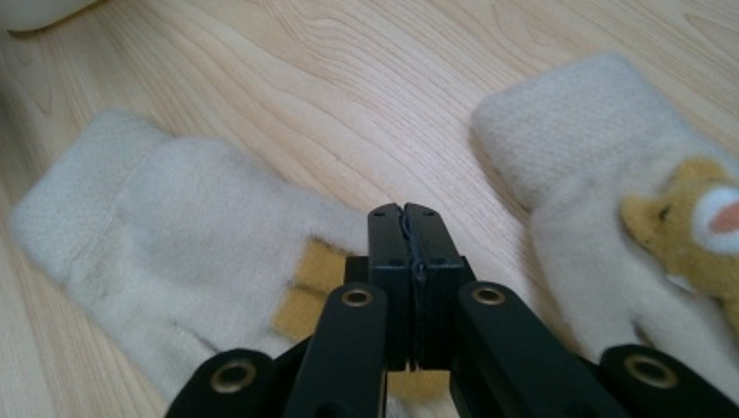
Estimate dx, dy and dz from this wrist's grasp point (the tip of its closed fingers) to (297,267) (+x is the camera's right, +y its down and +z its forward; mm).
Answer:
(-38, 17, 41)

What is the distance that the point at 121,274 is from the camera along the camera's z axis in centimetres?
15.6

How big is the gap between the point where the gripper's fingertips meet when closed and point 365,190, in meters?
0.06

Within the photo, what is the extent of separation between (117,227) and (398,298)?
0.14 metres

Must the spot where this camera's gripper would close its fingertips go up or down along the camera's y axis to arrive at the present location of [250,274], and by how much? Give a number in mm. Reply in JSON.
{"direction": "down", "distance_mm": 20}

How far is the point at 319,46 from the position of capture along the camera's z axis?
0.21 metres

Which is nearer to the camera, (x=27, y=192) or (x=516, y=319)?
(x=516, y=319)

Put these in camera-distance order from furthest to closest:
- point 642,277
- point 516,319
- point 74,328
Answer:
1. point 74,328
2. point 642,277
3. point 516,319

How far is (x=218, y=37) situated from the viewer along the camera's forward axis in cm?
22.1

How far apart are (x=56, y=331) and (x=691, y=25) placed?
32.6cm

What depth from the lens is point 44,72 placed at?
0.742 feet

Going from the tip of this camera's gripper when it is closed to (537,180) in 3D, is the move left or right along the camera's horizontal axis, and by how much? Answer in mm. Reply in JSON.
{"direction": "right", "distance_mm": 57}

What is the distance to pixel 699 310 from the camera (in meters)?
0.13

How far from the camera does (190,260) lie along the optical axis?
149mm

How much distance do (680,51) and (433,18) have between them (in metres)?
0.12

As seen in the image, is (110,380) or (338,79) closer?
(110,380)

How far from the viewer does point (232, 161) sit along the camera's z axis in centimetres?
16.0

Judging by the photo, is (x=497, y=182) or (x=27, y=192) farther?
(x=27, y=192)

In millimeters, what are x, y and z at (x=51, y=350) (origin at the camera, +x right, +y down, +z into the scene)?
(-132, 59, 156)

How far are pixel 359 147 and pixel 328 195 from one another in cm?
2.9

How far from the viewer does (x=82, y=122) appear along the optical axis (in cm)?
20.7

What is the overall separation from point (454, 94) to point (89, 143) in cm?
17.5

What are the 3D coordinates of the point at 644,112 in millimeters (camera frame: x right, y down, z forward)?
(110, -39, 150)

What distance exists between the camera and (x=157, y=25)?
0.760 feet

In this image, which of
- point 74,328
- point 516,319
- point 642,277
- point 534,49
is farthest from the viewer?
point 534,49

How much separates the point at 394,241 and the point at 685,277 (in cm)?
10.7

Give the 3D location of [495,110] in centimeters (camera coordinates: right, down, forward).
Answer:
(5.4, -4.2, 16.0)
